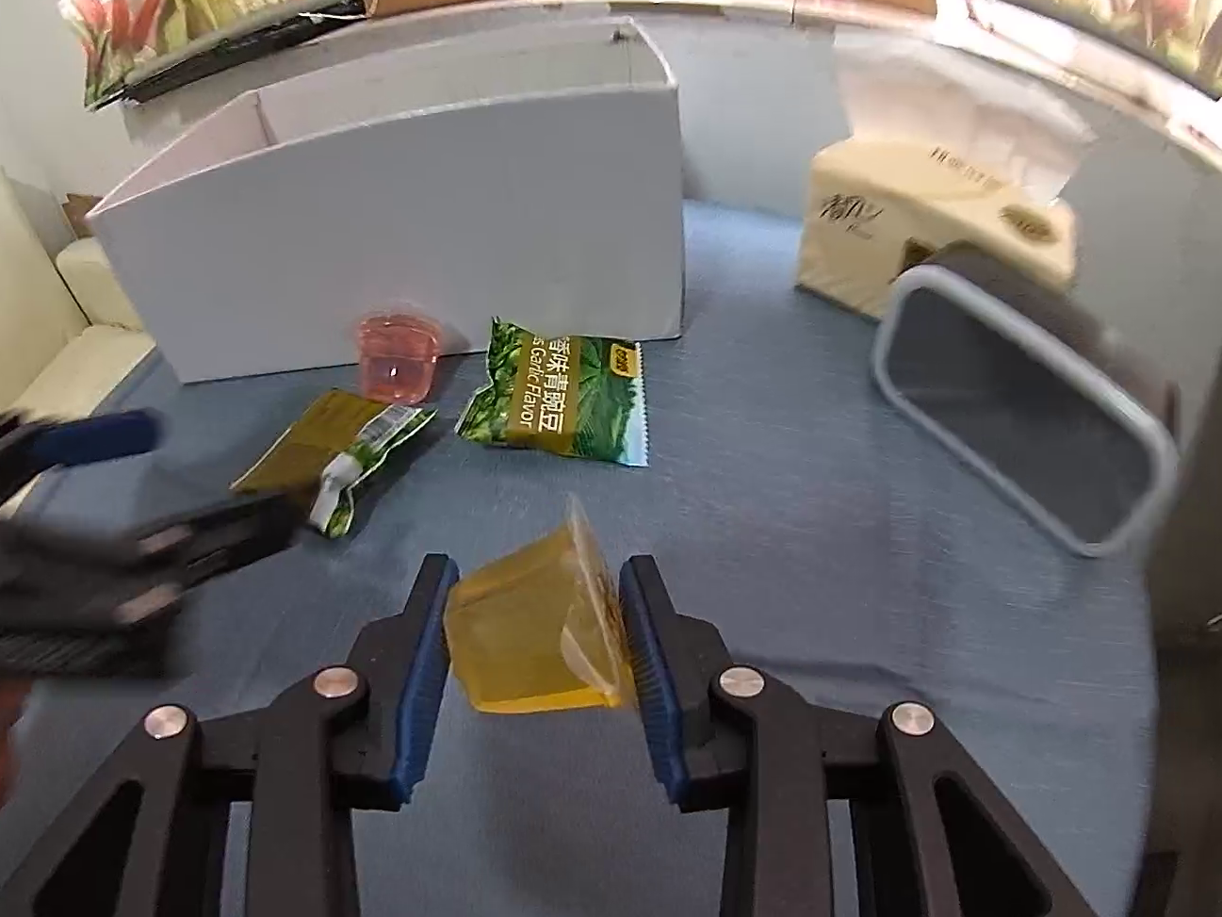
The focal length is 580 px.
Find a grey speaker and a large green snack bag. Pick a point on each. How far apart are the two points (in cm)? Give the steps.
Grey speaker: at (985, 357), depth ≈ 16.4 cm
Large green snack bag: at (562, 396), depth ≈ 22.8 cm
Offset in the image plane ≈ 15.6 cm
Depth offset = 22.8 - 16.4 = 6.4 cm
Total distance = √(offset in the image plane² + depth offset²) = √(15.6² + 6.4²) = 16.9 cm
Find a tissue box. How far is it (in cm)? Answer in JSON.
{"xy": [886, 204], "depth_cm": 21.1}
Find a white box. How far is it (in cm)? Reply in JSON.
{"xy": [462, 179], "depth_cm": 21.1}
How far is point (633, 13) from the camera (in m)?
0.358
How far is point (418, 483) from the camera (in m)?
0.227
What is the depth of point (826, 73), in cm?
32.7
